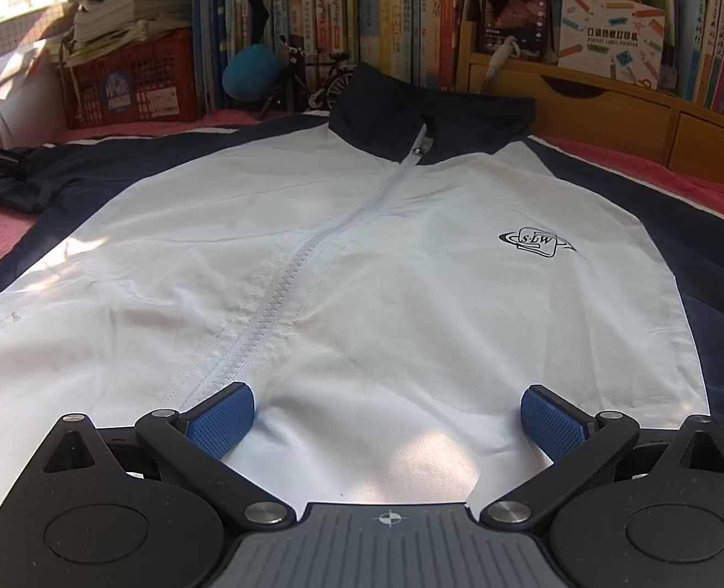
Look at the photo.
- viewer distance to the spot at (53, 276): 20.5 cm
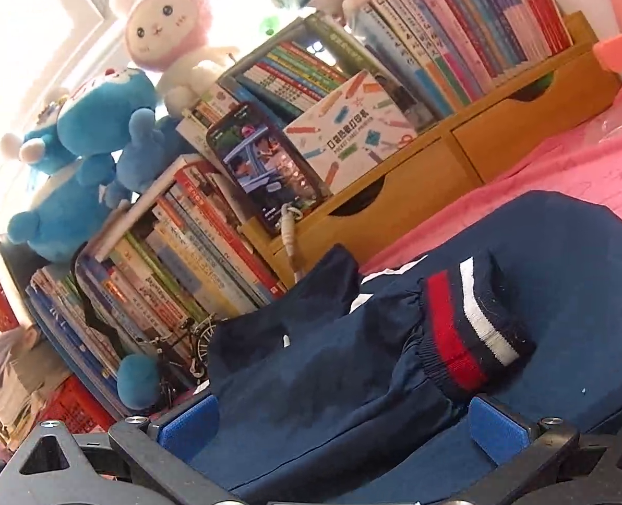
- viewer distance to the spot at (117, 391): 51.0 cm
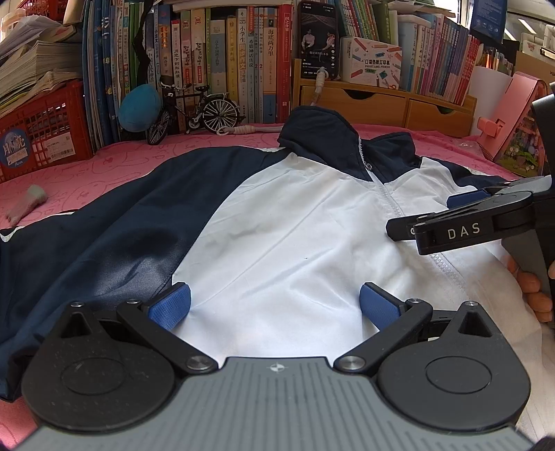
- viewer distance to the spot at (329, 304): 13.7 cm
